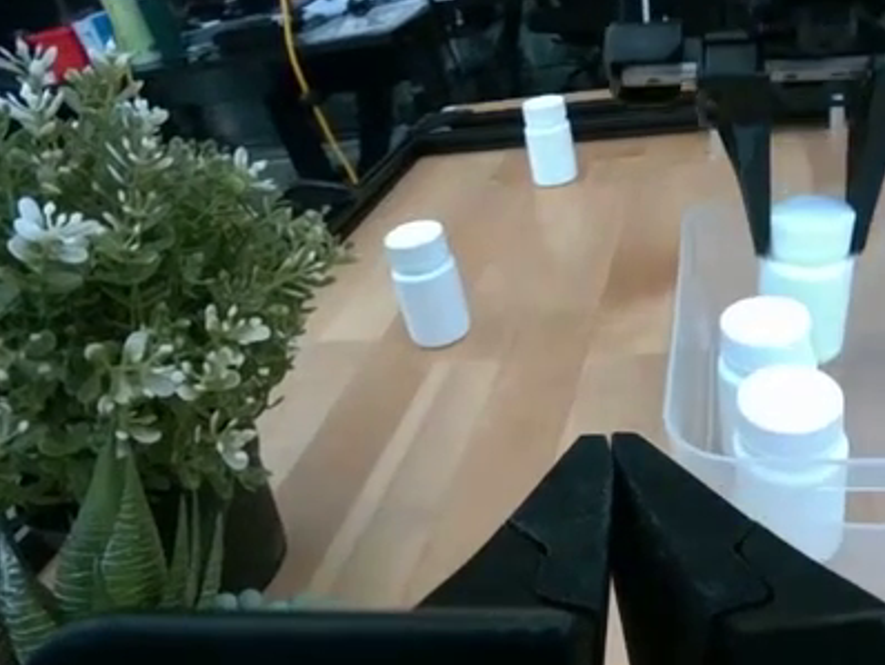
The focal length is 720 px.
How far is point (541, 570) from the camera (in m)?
0.065
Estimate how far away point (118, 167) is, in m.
0.221
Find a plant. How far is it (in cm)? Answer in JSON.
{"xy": [76, 263], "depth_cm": 19.7}
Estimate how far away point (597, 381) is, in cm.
40.5
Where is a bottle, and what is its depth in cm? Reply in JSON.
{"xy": [416, 247], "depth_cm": 42.7}
